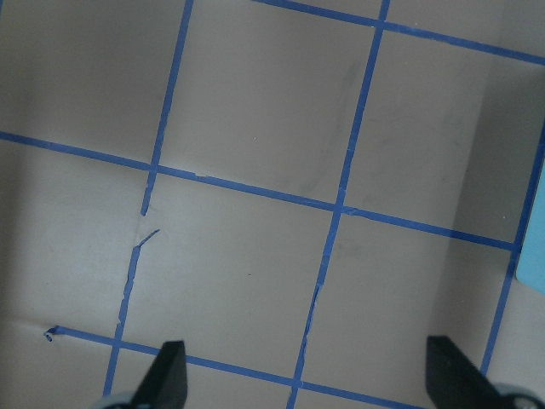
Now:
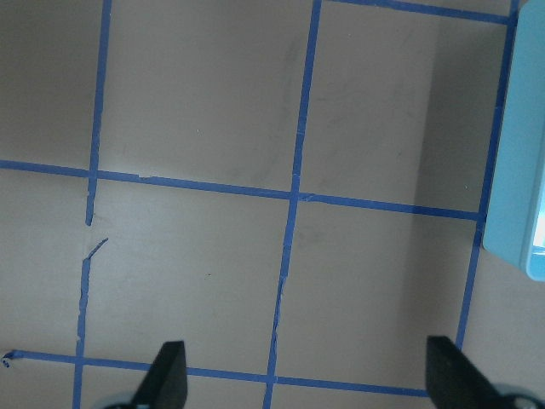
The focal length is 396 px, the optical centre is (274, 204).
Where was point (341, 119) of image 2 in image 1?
[391, 141]
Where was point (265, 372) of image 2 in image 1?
[291, 376]
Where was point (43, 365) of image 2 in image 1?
[82, 343]
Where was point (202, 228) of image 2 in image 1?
[248, 230]
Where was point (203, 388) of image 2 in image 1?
[231, 384]
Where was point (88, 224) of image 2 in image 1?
[143, 214]
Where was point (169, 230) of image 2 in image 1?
[217, 228]
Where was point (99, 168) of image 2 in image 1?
[159, 163]
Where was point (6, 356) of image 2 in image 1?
[49, 331]
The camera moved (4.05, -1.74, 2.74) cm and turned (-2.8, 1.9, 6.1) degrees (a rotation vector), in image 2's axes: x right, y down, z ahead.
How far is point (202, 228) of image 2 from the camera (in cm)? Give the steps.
In image 1: (248, 230)
Lens distortion: small
Corrected for the turn = (248, 230) rotated by (2.8, -1.9, -6.1) degrees = (237, 214)
Parallax in x = 237 - 202 = 35 px
Pixels from centre = 237 - 274 = -37 px
Depth = (focal length · move right - pixels from centre · move ahead) / parallax = (396 · 4.05 - (-37) · 2.74) / 35 = (1603.8 - (-101.38)) / 35 = 1705.18 / 35 = 48.7 cm
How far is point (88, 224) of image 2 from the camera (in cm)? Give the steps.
In image 1: (143, 214)
Lens distortion: small
Corrected for the turn = (143, 214) rotated by (2.8, -1.9, -6.1) degrees = (129, 209)
Parallax in x = 129 - 88 = 41 px
Pixels from centre = 129 - 274 = -145 px
Depth = (focal length · move right - pixels from centre · move ahead) / parallax = (396 · 4.05 - (-145) · 2.74) / 41 = (1603.8 - (-397.3)) / 41 = 2001.1 / 41 = 48.8 cm
